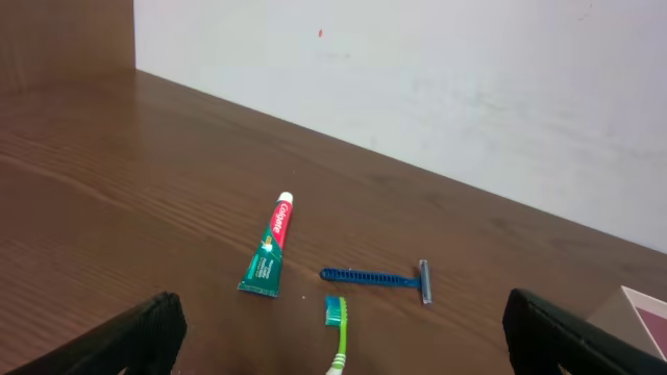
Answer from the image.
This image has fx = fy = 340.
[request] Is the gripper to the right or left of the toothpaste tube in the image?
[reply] right
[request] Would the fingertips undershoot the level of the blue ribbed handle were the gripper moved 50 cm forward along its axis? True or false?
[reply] false
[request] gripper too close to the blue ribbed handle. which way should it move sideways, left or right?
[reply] left
